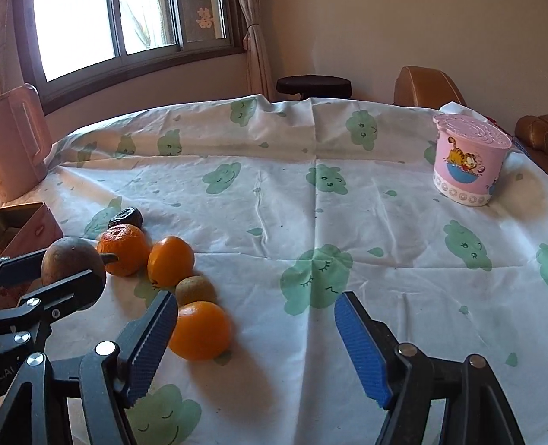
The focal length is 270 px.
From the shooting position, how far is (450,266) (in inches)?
7.33

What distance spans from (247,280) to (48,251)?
5.51 inches

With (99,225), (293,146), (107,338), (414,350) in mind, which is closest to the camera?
(414,350)

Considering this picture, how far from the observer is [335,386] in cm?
12.5

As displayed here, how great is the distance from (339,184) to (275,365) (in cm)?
20.8

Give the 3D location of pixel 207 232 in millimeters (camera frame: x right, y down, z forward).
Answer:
(-59, 9, 232)

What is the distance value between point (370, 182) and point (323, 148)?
85mm

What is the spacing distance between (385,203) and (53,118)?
4.484 feet

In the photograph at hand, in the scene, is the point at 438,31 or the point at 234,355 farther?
the point at 438,31

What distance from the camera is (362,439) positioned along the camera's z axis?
0.098 metres

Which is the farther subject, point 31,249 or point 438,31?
point 438,31

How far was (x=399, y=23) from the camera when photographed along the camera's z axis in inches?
61.47

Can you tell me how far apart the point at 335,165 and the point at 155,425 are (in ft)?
1.048

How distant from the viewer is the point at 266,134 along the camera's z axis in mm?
352

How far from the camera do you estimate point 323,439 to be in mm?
100

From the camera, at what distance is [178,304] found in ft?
0.529

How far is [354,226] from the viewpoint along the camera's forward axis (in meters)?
0.230

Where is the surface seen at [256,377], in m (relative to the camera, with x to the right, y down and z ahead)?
(-0.009, 0.088, 0.132)

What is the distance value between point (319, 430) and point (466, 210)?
0.266m

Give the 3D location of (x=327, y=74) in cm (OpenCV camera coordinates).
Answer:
(51.1, -136.1, 214.3)

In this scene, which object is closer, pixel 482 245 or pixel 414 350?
pixel 414 350

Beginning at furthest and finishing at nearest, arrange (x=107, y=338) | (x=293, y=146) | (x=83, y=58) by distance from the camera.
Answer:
(x=83, y=58)
(x=293, y=146)
(x=107, y=338)

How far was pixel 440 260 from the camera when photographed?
193 mm
